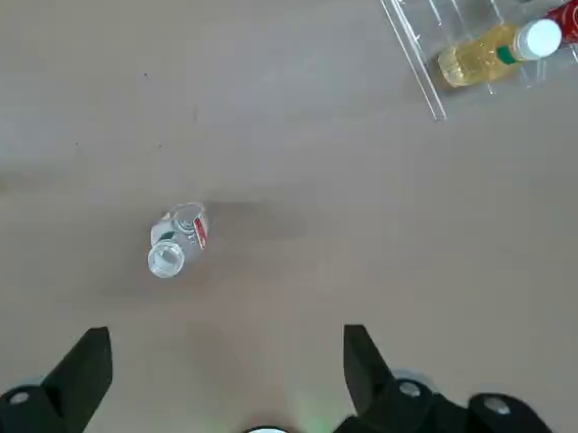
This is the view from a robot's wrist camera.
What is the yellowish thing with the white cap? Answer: a bottle of yellow drink
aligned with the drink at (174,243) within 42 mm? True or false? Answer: False
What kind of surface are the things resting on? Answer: They are on a plain, smooth, greyish-beige surface.
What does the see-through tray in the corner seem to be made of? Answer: clear plastic
